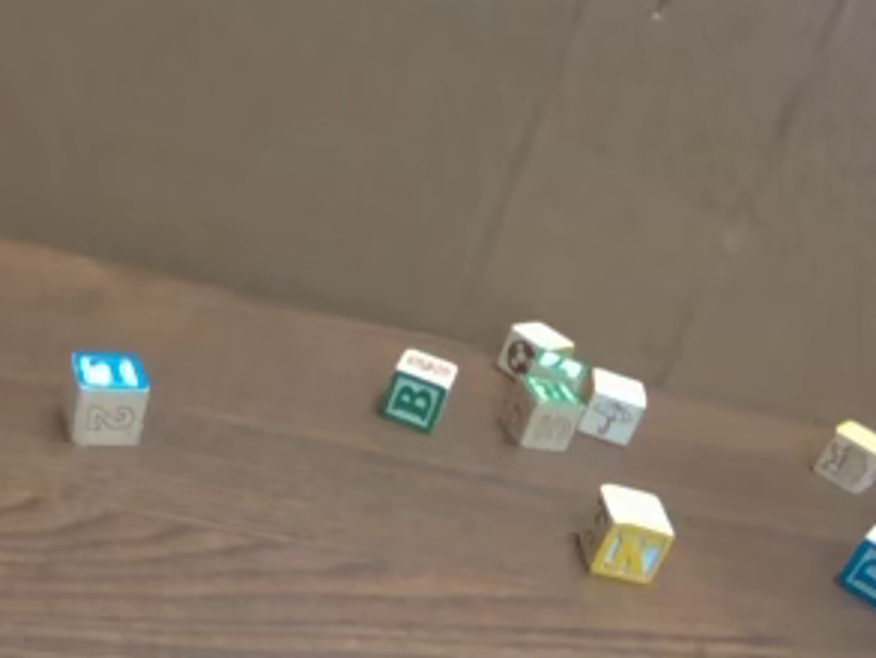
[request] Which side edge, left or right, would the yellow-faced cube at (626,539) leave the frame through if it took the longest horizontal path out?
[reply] Left
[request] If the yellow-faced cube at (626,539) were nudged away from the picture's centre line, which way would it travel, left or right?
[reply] Right
